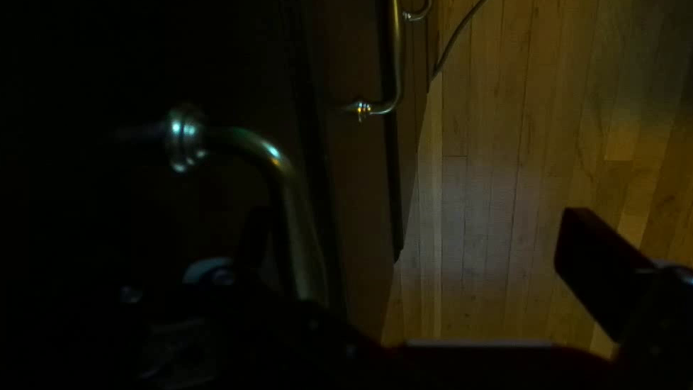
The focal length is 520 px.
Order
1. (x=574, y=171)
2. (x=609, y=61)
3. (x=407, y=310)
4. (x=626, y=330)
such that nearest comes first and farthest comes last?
(x=626, y=330) → (x=609, y=61) → (x=574, y=171) → (x=407, y=310)

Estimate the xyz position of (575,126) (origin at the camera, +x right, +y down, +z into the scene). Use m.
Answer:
(0.535, -0.162, 1.248)

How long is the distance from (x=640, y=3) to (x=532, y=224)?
1.947 ft

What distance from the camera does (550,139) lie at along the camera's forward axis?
127.9 centimetres

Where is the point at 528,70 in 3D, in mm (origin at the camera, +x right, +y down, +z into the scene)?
(410, -283, 1194)

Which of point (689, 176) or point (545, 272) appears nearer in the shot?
point (689, 176)

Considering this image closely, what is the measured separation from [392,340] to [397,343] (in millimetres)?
17

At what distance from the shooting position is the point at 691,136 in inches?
47.66

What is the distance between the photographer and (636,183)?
4.275 ft

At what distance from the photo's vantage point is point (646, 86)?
116.3 cm

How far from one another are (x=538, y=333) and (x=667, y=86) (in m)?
0.832

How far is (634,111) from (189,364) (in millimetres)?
1300

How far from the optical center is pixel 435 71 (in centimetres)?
124.0

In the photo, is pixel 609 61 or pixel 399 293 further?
pixel 399 293

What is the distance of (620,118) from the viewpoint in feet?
3.989

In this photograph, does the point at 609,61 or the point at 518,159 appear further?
the point at 518,159

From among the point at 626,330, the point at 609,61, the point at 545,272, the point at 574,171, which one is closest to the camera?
the point at 626,330

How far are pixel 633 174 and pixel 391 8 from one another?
117.4 cm

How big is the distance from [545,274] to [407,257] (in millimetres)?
389

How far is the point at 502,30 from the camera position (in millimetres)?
1159

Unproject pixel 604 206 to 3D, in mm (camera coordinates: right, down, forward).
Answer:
(648, 28, 1356)

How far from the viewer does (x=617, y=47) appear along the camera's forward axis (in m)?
1.128

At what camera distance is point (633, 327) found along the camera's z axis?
0.316 ft
